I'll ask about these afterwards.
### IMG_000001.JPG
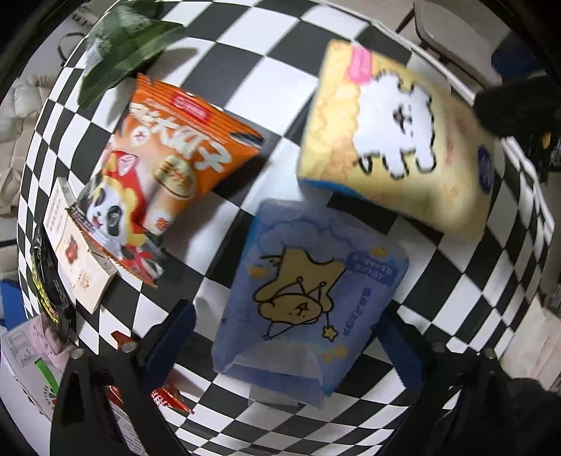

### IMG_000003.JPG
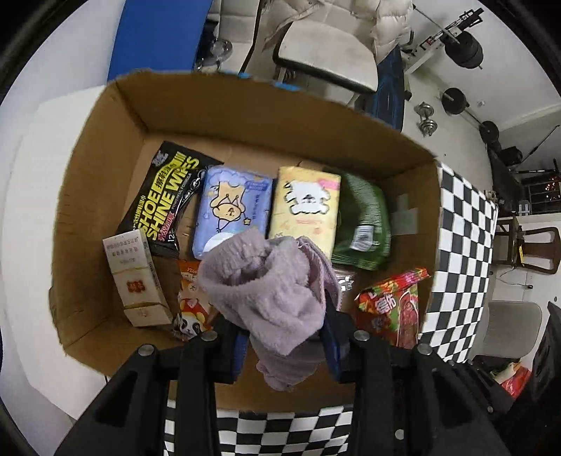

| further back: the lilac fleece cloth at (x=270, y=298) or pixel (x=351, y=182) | pixel (x=351, y=182) |
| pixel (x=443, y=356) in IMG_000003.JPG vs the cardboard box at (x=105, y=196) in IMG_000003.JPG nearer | cardboard box at (x=105, y=196) in IMG_000003.JPG |
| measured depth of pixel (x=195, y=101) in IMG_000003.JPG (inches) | 6.1 |
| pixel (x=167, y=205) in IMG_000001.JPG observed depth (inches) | 3.3 |
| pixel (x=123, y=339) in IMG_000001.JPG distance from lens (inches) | 4.6 |
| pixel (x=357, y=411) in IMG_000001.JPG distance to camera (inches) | 5.1 |
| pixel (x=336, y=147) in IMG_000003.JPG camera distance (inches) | 8.3 |
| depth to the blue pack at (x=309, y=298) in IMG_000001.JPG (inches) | 3.6 |
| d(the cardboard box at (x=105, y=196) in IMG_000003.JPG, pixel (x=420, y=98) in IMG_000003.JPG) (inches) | 80.1 |
